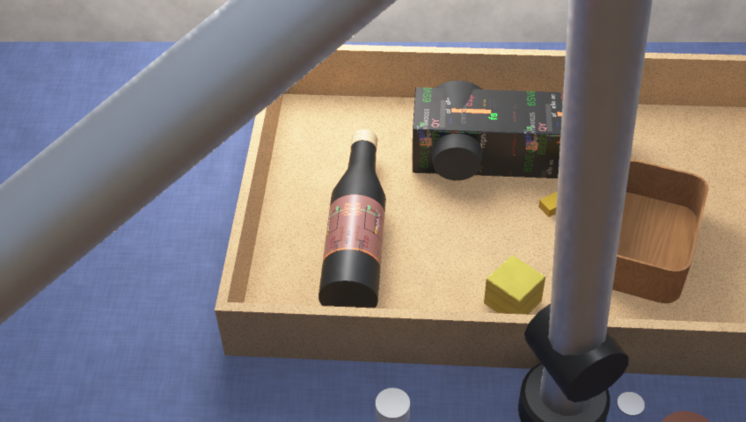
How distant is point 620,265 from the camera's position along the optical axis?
102.6cm

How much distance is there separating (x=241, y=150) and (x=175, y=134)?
0.774 m

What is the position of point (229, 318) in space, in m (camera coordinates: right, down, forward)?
(-0.137, 0.102, 0.969)

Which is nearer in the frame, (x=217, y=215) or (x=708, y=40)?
(x=217, y=215)

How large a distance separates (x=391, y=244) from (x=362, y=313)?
0.539 ft

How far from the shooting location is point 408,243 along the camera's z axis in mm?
1105

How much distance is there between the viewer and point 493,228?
1118mm

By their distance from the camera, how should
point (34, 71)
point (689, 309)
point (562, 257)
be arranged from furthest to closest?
point (34, 71) > point (689, 309) > point (562, 257)

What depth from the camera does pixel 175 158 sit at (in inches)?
17.60

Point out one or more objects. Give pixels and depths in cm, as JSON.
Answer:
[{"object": "bottle", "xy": [354, 231], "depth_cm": 103.9}, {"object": "bin", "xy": [658, 231], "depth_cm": 110.5}]

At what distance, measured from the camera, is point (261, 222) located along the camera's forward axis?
1130mm

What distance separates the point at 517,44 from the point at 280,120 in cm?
33.5

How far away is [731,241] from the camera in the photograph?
1.098 metres

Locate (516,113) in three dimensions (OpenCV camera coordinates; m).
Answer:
(0.160, -0.108, 1.138)

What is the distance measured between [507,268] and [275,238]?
0.258 metres

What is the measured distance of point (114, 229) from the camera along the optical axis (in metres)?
0.456

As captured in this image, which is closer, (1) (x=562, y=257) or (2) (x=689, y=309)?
(1) (x=562, y=257)

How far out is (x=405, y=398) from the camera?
0.952m
